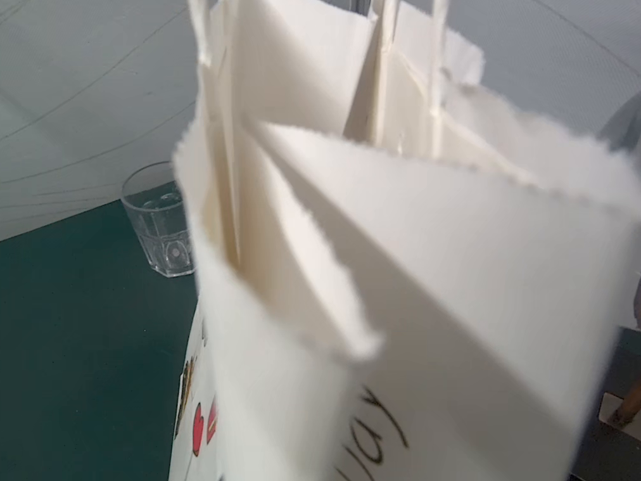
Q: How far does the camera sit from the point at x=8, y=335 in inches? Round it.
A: 14 inches
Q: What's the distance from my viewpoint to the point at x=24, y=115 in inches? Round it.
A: 17 inches
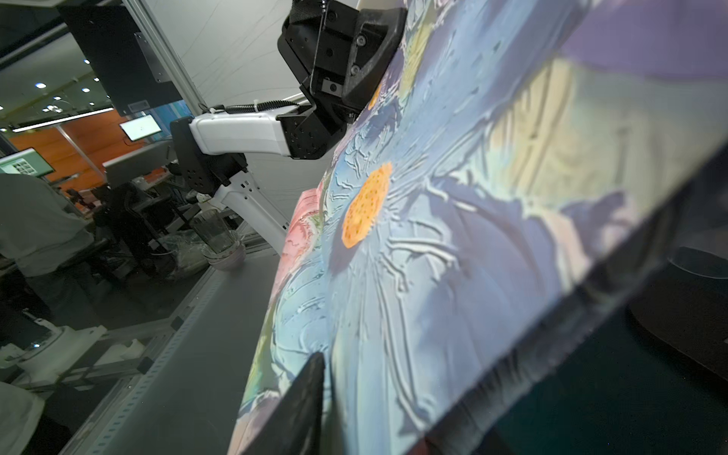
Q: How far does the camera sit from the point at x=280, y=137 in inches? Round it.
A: 13 inches
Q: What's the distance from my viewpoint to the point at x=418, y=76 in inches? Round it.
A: 5 inches
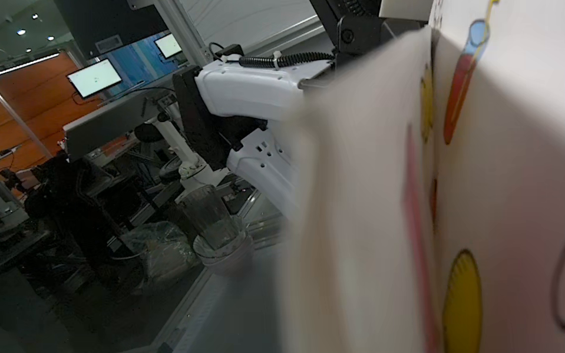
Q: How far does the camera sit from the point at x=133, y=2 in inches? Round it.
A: 35 inches
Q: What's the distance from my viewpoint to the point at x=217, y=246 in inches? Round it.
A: 37 inches
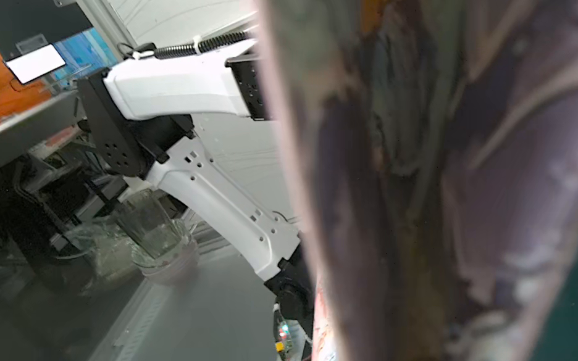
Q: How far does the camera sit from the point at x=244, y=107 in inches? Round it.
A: 16 inches
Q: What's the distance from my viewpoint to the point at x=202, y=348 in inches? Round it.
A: 30 inches
